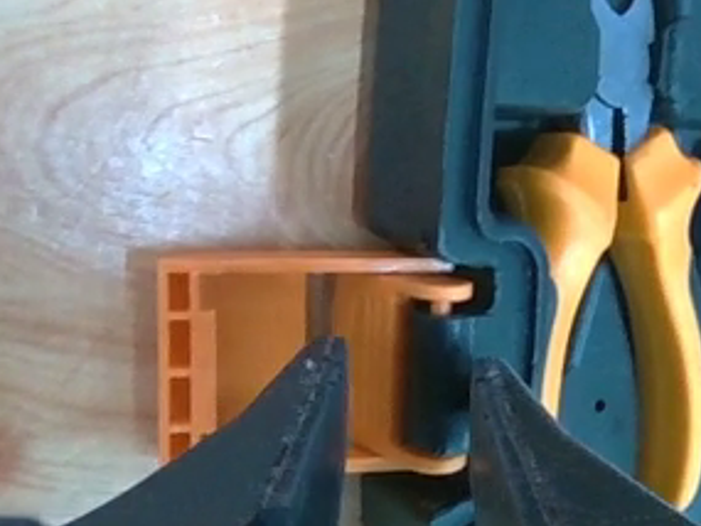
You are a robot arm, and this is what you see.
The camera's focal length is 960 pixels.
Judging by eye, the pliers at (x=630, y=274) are 7.2 inches from the camera.
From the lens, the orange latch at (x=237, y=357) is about 6.3 inches away.
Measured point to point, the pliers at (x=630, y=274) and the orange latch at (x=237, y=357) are 3.1 inches apart.
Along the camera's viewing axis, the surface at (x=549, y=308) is 6.5 inches out.
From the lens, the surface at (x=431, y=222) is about 5.8 inches away.
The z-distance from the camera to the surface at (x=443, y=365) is 5.9 inches.
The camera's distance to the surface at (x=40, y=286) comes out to 5.8 inches.
